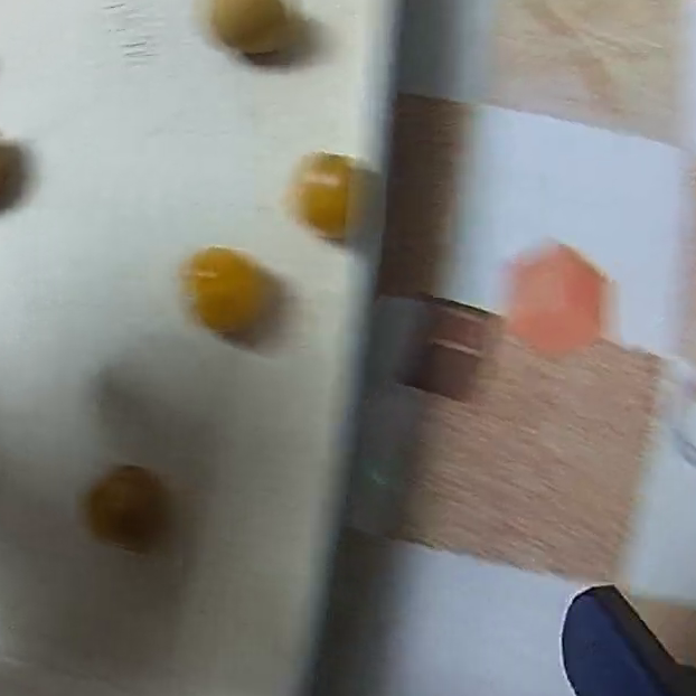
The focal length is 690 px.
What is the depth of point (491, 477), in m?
0.173
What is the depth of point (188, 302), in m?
0.193
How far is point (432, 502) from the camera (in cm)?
17.6
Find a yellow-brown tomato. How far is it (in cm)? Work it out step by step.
Location: (129, 507)
Opposite edges: (116, 545), (142, 467)
Size in the image = √((142 − 116)² + (545 − 467)²) = 82 px
Actual size ≈ 2.1 cm
Distance from the camera = focal length × actual size ÷ size in the image = 690 × 2.1 ÷ 82 = 17.7 cm
